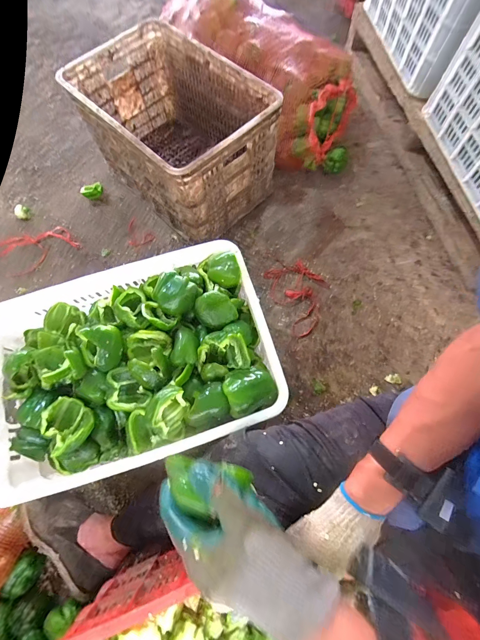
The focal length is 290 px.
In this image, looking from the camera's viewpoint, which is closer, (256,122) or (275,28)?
(256,122)

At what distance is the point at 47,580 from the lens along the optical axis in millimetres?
648

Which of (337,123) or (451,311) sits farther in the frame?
(337,123)

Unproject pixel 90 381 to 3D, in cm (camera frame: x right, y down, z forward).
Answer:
(-27.9, 11.4, 53.9)

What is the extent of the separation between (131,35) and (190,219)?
55.0 centimetres

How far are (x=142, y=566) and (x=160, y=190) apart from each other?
862 millimetres

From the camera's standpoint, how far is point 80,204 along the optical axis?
95.6 cm

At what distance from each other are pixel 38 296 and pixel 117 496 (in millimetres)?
506

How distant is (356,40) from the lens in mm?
1082

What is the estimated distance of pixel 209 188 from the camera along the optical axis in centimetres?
71.6

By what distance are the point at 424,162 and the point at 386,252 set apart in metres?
0.310

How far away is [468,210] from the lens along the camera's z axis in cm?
78.5

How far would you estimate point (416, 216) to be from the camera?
0.924 meters

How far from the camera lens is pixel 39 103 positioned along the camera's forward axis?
1.115m

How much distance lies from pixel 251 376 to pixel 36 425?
16.03 inches

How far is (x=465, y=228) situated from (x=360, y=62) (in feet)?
2.580

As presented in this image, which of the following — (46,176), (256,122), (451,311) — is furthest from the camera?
(46,176)

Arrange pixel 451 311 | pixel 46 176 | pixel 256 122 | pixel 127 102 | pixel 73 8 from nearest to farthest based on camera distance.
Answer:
pixel 256 122, pixel 451 311, pixel 127 102, pixel 46 176, pixel 73 8

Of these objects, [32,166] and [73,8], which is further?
[73,8]

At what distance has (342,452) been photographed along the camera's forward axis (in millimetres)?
408

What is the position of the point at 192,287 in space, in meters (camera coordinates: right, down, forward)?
(-0.089, -0.061, 0.540)

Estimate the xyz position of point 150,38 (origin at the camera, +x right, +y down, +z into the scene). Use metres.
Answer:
(-0.259, -0.816, 0.839)

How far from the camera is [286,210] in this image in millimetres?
938
